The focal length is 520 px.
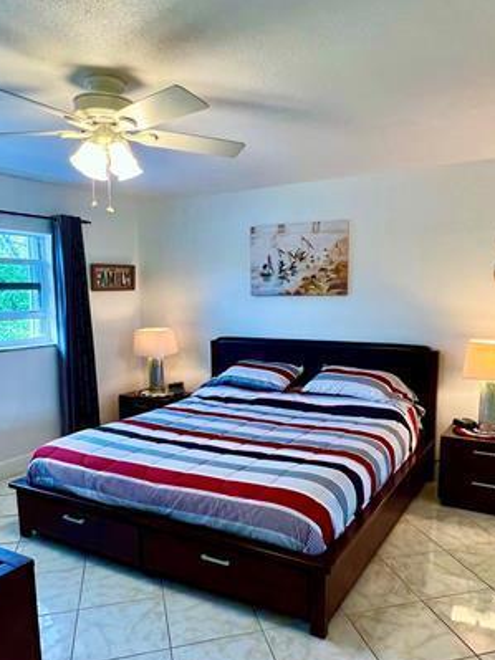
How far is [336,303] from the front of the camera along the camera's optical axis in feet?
14.1

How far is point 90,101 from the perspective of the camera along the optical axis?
2203mm

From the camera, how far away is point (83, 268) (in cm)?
453

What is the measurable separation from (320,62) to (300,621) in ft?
7.74

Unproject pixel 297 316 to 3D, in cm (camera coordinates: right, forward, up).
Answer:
(44, 452, 10)

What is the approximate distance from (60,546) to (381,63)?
9.63 ft

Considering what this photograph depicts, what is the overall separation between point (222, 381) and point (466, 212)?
2.26 metres

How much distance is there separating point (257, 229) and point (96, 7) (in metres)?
2.97

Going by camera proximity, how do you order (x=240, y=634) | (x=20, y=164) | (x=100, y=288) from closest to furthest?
1. (x=240, y=634)
2. (x=20, y=164)
3. (x=100, y=288)

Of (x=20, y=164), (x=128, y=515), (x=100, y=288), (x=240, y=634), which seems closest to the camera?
(x=240, y=634)

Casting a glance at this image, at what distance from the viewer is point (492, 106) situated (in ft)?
8.46

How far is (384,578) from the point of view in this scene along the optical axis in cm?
257

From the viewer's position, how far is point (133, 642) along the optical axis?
2.14 meters

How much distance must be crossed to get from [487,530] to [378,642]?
4.50 feet

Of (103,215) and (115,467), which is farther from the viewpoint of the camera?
(103,215)

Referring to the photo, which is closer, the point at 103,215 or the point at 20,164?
the point at 20,164

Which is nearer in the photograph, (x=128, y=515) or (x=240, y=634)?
(x=240, y=634)

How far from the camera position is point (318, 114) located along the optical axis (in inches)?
107

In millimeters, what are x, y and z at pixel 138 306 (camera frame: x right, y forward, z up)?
(-1094, 5341, 212)

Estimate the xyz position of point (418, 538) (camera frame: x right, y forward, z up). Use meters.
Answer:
(1.02, 3.00, -1.25)

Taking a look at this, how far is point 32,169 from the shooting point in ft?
13.1

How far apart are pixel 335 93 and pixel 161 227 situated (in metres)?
2.98

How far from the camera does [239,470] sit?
260cm
